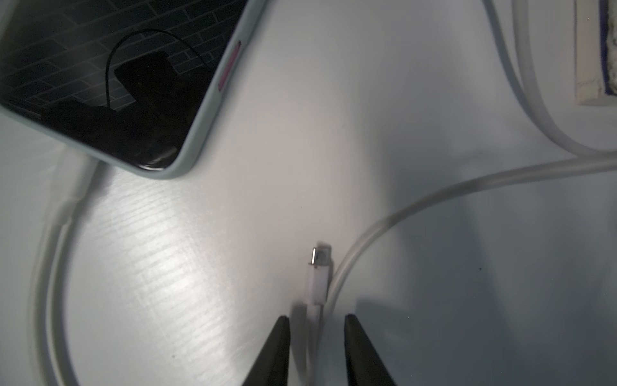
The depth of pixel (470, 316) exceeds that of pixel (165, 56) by 2.8 cm.
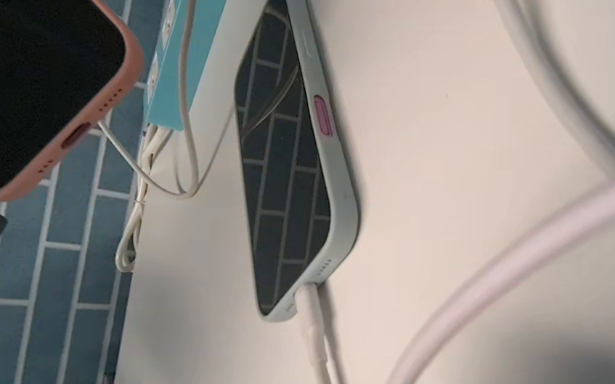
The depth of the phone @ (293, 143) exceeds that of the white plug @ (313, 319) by 2.7 cm.
